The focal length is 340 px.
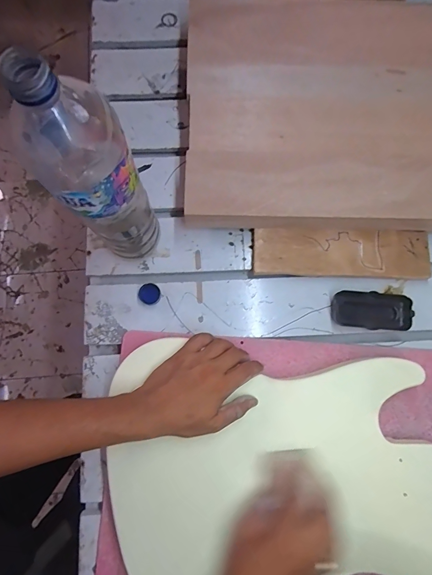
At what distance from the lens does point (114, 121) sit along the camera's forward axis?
273mm

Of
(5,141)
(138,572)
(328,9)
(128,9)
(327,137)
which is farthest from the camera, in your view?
(5,141)

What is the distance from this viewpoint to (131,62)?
22.46 inches

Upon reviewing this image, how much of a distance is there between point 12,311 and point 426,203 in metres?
1.353

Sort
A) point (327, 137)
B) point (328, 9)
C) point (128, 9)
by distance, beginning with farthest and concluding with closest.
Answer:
point (128, 9), point (328, 9), point (327, 137)

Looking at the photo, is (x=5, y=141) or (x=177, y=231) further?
(x=5, y=141)

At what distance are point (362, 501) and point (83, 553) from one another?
0.362 metres

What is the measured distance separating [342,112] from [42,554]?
2.431 ft

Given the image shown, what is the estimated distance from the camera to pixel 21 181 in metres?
1.372

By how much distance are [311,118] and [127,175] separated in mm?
312

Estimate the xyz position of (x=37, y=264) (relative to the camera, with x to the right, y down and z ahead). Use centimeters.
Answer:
(-68.8, -8.8, 130.5)

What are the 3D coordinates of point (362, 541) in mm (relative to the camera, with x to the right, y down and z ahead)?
(177, 306, 407)

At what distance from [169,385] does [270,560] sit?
0.200 metres

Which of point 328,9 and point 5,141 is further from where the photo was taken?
point 5,141

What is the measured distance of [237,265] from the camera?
1.703 feet

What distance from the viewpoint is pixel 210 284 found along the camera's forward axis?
51.0 cm

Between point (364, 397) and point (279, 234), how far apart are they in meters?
0.253

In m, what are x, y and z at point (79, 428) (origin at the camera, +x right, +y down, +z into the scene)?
(-0.136, 0.141, 0.336)

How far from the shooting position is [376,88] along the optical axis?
0.497 metres

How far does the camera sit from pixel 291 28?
20.21 inches

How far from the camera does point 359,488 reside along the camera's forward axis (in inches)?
16.33

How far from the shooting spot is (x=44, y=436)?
31.6 centimetres

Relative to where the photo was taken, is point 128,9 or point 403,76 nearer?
point 403,76
